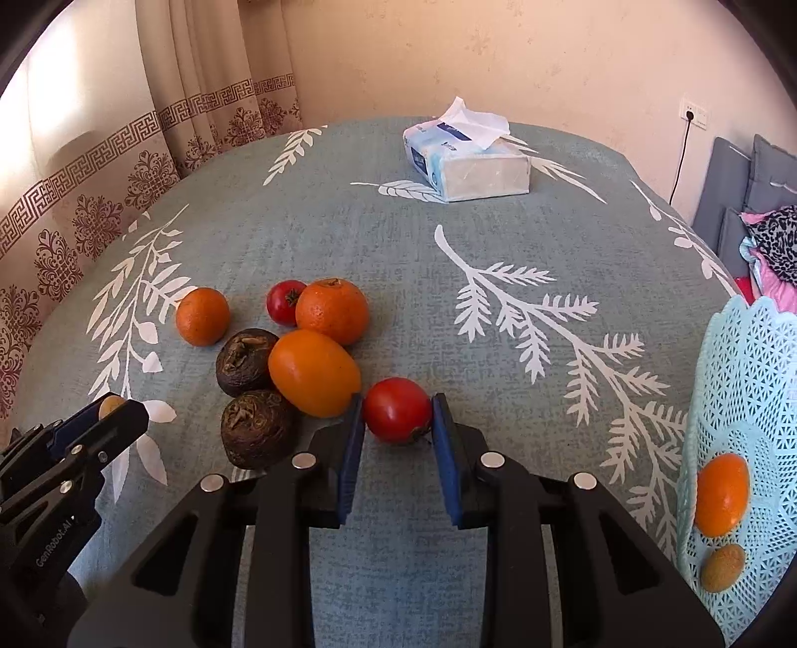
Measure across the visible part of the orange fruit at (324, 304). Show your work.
Actual span ~ 3.8 cm
Edge pixels: (300, 295), (368, 322)
Span in the image = sqrt((368 - 300)**2 + (322 - 295)**2) = 73 px
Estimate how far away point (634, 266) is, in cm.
18.5
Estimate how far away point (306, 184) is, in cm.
31.1
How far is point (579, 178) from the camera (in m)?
0.28
